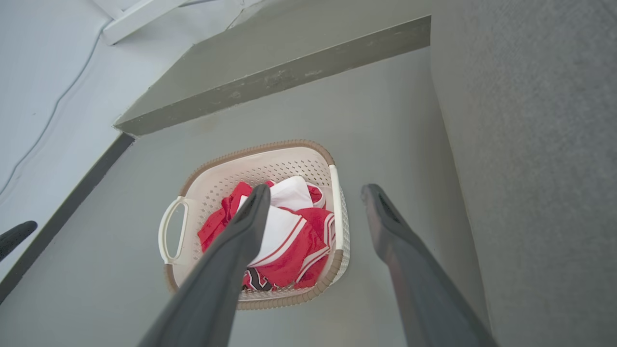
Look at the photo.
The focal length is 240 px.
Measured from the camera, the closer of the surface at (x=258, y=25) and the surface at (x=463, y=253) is the surface at (x=463, y=253).
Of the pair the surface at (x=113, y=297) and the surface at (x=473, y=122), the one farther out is the surface at (x=113, y=297).
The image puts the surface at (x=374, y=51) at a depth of 52.0cm.
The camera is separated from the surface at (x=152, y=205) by 64.2cm.
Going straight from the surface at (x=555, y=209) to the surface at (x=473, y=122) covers 10.9cm.
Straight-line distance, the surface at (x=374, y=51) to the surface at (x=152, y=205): 69.0cm.
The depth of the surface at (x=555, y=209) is 12.5cm.
